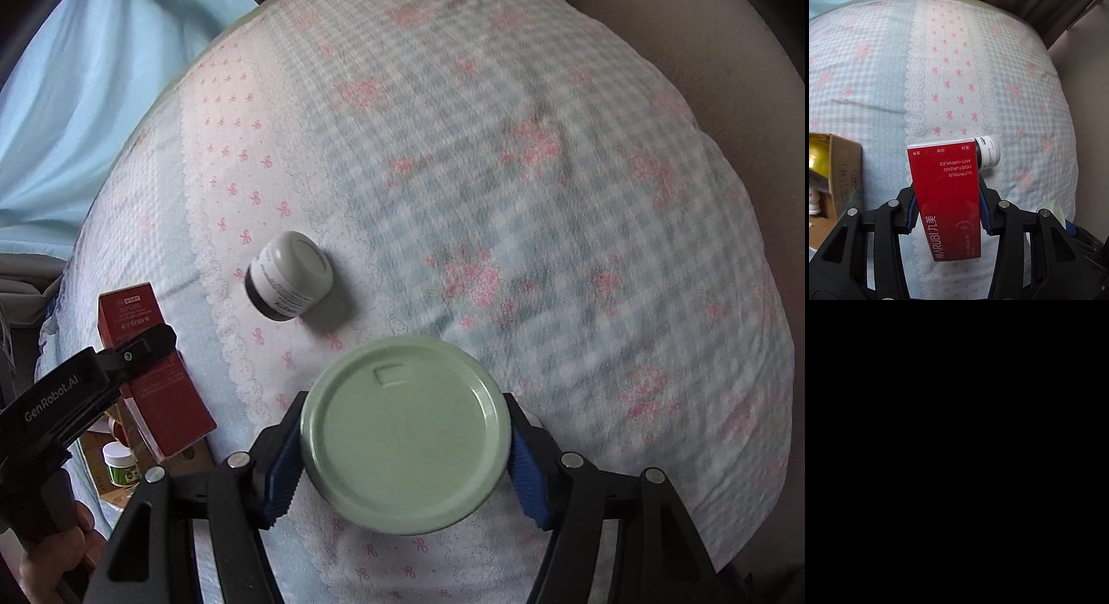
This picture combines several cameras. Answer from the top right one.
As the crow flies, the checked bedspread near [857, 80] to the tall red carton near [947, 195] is 26.4 cm.
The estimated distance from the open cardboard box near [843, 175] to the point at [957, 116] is 20.3 cm.
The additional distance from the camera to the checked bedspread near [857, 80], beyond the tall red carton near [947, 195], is 10.9 cm.
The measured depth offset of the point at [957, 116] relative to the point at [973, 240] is 15.5 cm.
